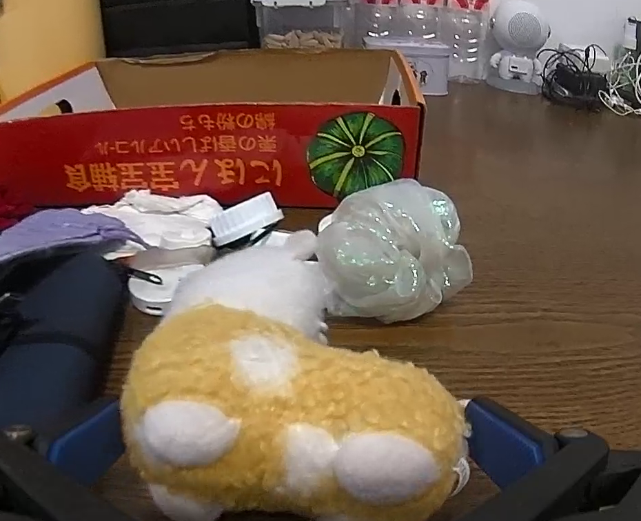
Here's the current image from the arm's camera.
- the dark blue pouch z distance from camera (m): 0.177
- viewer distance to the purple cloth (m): 0.242
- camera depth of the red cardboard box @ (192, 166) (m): 0.322
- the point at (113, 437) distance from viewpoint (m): 0.119
